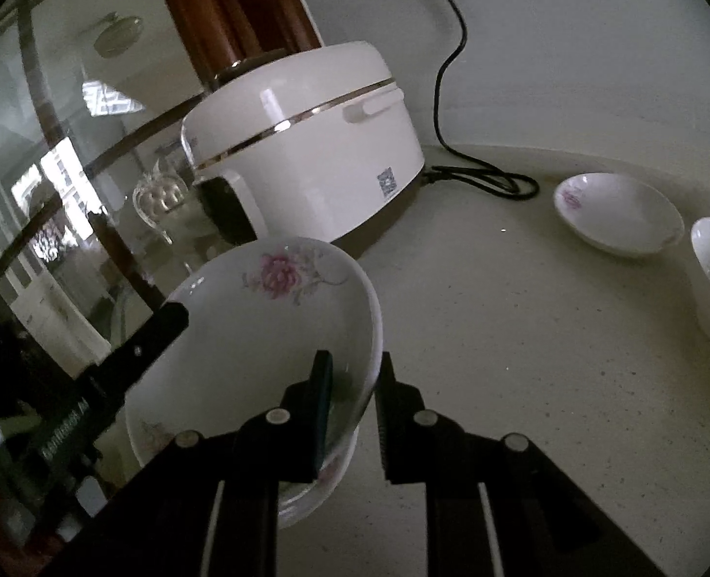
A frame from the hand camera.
Estimate the camera's range to the surface at (286, 303). Answer: ~162 millimetres
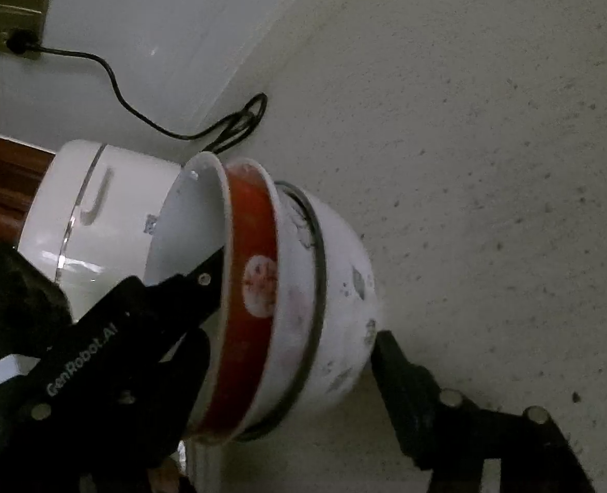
Estimate the camera's range to the surface at (292, 45). Answer: ~301 millimetres
